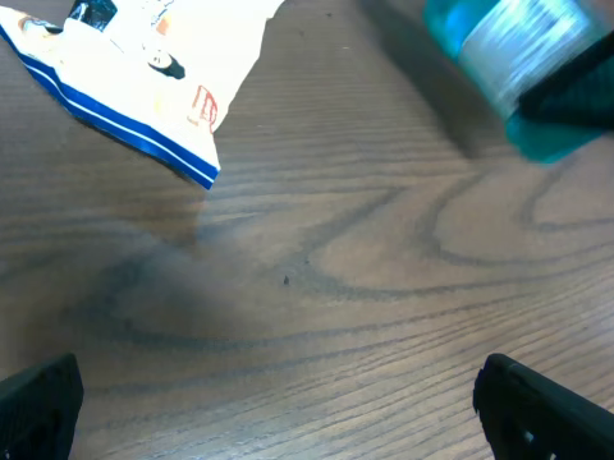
Would you say the snack bag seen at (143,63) is left or right of the gripper? Answer: That's left.
Ignoring left-right and up-down, how far ahead of the fingers along the gripper's pointing direction is the blue mouthwash bottle in cm? Answer: Roughly 20.5cm.
From the tips of the fingers, how far forward along the approach axis is the snack bag in cm? Answer: 13.1cm forward.
According to the camera on the gripper, do we move up or down to point at the snack bag? Answer: Up, in its own frame.
Tell me the sideways offset of the blue mouthwash bottle relative to the end effector. In cm, please. Answer: About 14.0cm right.
